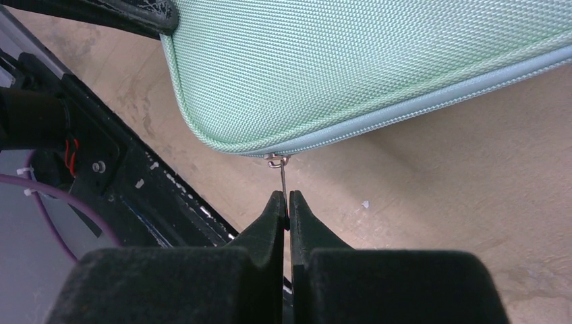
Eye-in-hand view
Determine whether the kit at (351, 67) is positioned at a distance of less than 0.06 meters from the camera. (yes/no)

No

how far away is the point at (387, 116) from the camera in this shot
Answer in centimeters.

About 11.7 centimeters from the camera.

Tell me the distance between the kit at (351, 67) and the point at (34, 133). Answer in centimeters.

Close to 32.9 centimeters.

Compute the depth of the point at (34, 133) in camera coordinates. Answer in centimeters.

Around 28.9 centimeters.

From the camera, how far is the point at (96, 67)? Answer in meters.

That's 0.319 meters.

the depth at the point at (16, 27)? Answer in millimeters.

About 363 millimeters.

